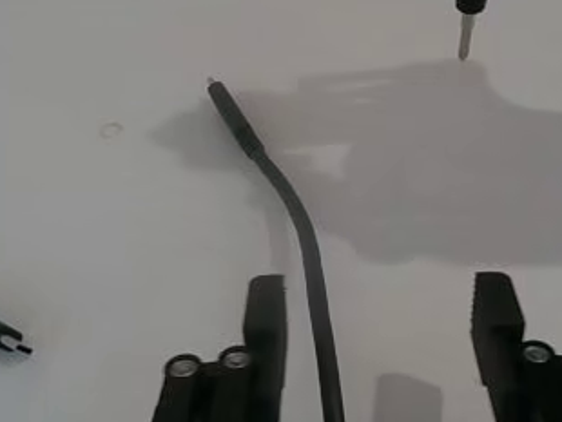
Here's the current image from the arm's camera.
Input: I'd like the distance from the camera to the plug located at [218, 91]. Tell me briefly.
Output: The plug located at [218, 91] is at a depth of 28.4 centimeters.
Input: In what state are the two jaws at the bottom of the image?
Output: Open and apart
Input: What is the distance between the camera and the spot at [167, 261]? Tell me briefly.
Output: The range from the camera to the spot at [167, 261] is 23.2 centimeters.
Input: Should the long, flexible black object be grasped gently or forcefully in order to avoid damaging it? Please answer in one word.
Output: Gently
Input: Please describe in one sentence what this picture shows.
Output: The picture shows a black cable with a slim, metal-tipped end lying on a pale surface between two black gripper jaws, with a dark object having a metal tip partly visible at the upper right, another dark object at the left edge, and a broad shadow cast across the surface.
